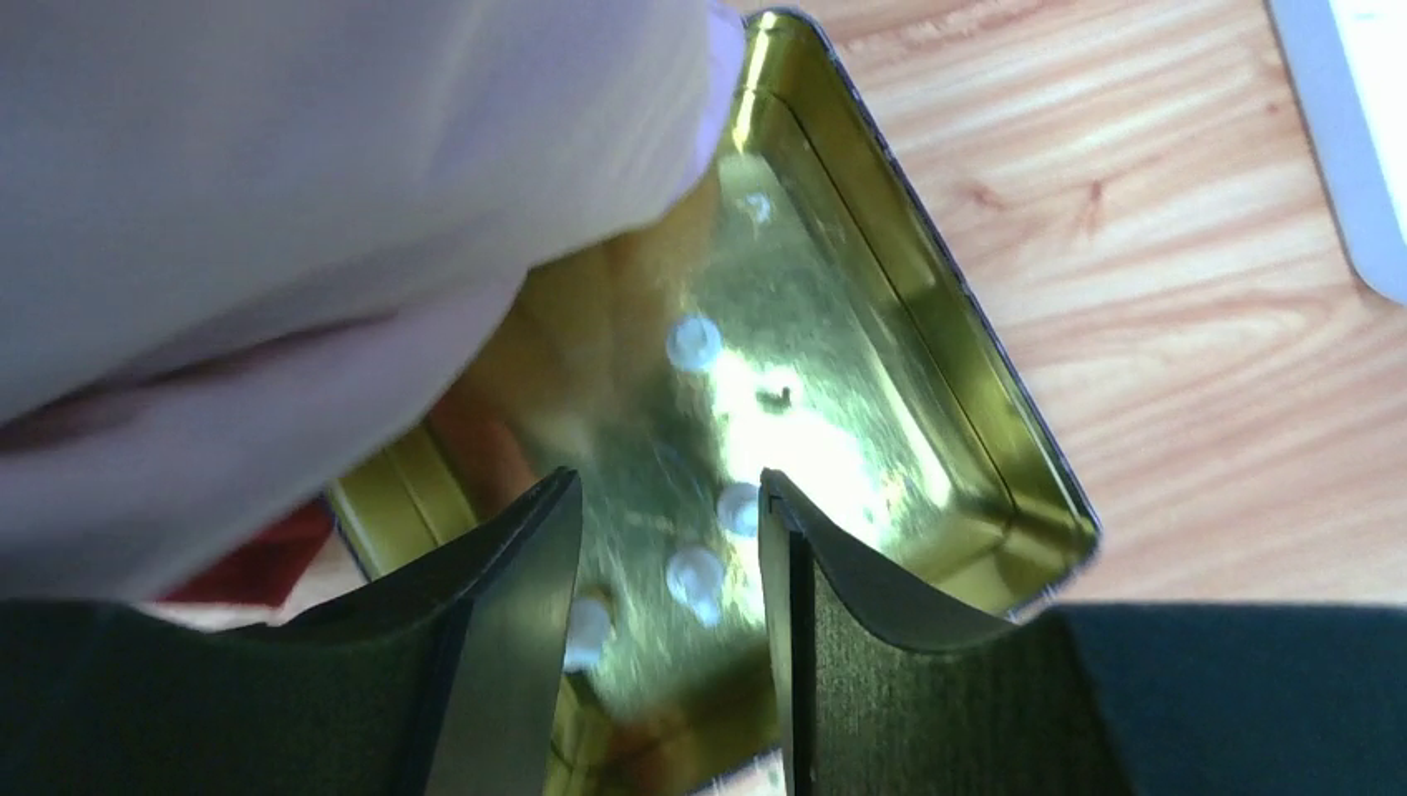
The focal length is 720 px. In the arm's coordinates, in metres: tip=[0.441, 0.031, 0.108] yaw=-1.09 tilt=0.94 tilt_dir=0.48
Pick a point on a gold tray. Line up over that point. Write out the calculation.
Gold tray: pixel (856, 393)
Going straight down, the gripper lands at: (679, 472)
Error right in the image ≈ 0.058 m
Error up in the image ≈ 0.025 m
Image right, in the arm's axes = (cos(yaw), sin(yaw)) = (cos(-1.09), sin(-1.09)) = (0.462, -0.887)
Image up, in the arm's axes = (-sin(yaw), cos(yaw)) = (0.887, 0.462)
Move = error right · image right + error up · image up = 0.058 · (0.462, -0.887) + 0.025 · (0.887, 0.462) = (0.049, -0.040) m
Goal = tip + move = (0.441, 0.031) + (0.049, -0.040) = (0.490, -0.009) m
Length of the move = √(0.049² + (-0.040)²) = 0.063 m
Lined up before the move (within 0.02 m)? 0.063 ≥ 0.02, so no
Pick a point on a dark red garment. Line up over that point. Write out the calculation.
Dark red garment: pixel (256, 576)
Going straight down, the gripper lands at: (679, 472)
Error right in the image ≈ -0.125 m
Error up in the image ≈ -0.031 m
Image right, in the arm's axes = (cos(yaw), sin(yaw)) = (cos(-1.09), sin(-1.09)) = (0.462, -0.887)
Image up, in the arm's axes = (-sin(yaw), cos(yaw)) = (0.887, 0.462)
Move = error right · image right + error up · image up = -0.125 · (0.462, -0.887) + (-0.031) · (0.887, 0.462) = (-0.085, 0.097) m
Goal = tip + move = (0.441, 0.031) + (-0.085, 0.097) = (0.356, 0.128) m
Length of the move = √((-0.085)² + 0.097²) = 0.129 m
Lined up before the move (within 0.02 m)? 0.129 ≥ 0.02, so no
